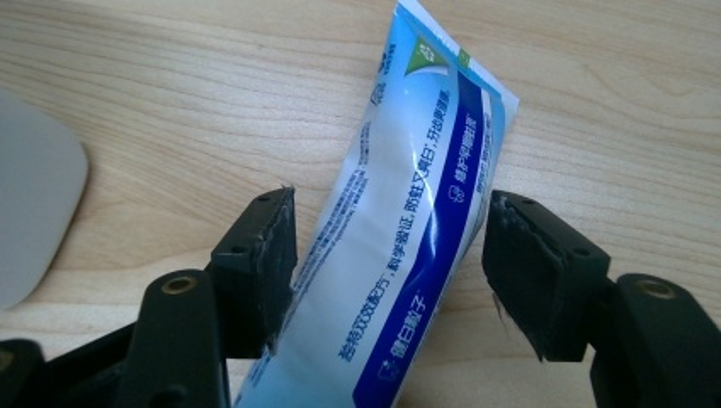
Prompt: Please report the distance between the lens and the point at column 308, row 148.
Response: Around 136 mm

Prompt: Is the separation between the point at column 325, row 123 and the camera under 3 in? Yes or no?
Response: No

